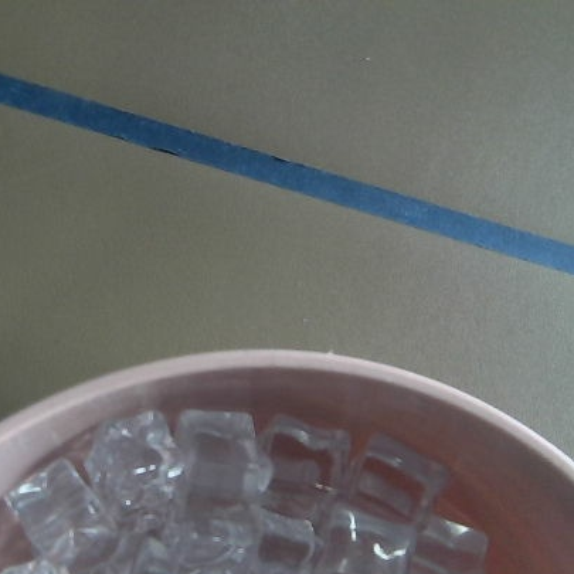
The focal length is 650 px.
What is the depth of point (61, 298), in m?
0.224
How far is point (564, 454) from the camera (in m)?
0.235
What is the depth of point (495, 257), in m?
0.236
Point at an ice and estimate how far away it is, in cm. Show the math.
Position in the image: (136, 464)
Endpoints: (98, 492), (179, 452)
Size in the image = sqrt((179 - 98)**2 + (492 - 452)**2) = 90 px
True size ~ 2.3 cm
Distance = focal length * true size / size in the image = 650 * 2.3 / 90 = 16.6 cm
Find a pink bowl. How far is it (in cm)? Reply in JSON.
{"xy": [570, 559], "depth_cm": 15.8}
